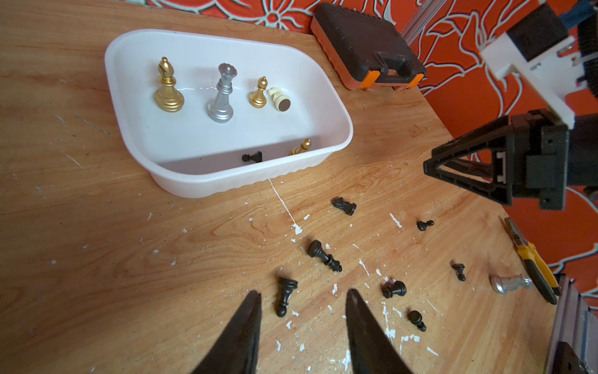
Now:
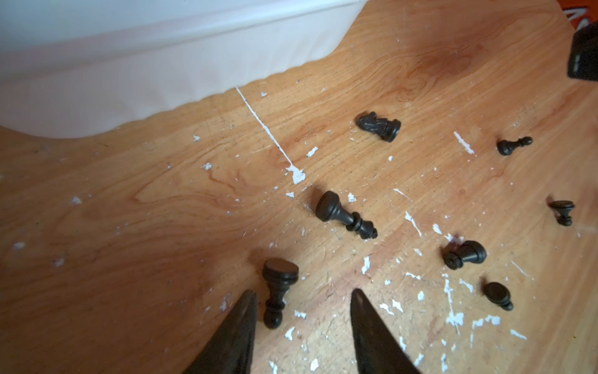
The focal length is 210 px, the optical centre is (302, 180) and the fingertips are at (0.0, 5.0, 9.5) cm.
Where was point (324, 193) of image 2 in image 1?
[312, 241]
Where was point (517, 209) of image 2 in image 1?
[430, 266]
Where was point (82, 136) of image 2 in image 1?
[192, 198]
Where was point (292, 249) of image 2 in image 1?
[292, 273]
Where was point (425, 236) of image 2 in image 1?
[371, 275]
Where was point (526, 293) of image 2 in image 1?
[437, 323]
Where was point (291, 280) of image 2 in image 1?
[294, 286]
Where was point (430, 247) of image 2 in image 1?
[374, 283]
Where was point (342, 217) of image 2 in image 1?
[322, 255]
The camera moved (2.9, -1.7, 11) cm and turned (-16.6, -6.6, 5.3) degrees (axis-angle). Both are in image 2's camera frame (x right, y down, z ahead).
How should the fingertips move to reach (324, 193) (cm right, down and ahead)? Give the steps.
Match in image 1: (312, 241)
Lens distortion: small, but non-square pixels can throw off triangulation
Depth ≈ 13.9 cm
Right of the camera = (x - centre x) × depth / focal length = (324 - 302) × 13.9 / 210 = 1.5 cm
Down from the camera = (y - centre y) × depth / focal length = (193 - 180) × 13.9 / 210 = 0.9 cm
From the fingertips = (right, down, depth) - fingertips = (1.5, 0.9, 13.9) - (0.0, 5.0, 9.5) = (1.5, -4.1, 4.4) cm
If I closed now, would that point be between the fingertips? no
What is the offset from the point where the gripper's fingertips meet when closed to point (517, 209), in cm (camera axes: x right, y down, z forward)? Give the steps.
Match in image 1: (430, 266)
Lens distortion: small
Without the rotation = (430, 266) rotated by (16.6, 6.6, -5.3) degrees = (461, 192)
Parallax in x = 461 - 517 = -56 px
Pixels from centre = 461 - 302 = 159 px
Depth = (focal length × move right - pixels from centre × move ahead) / parallax = (210 × 2.9 - 159 × 11) / (-56) = (609 - 1749) / (-56) = -1140 / (-56) = 20.4 cm
Right of the camera ≈ 21.0 cm
Down from the camera ≈ 2.6 cm
From the fingertips = (right, down, depth) - fingertips = (21.0, 2.6, 20.4) - (0.0, 5.0, 9.5) = (21.0, -2.4, 10.9) cm
If I closed now, would that point be between the fingertips? no
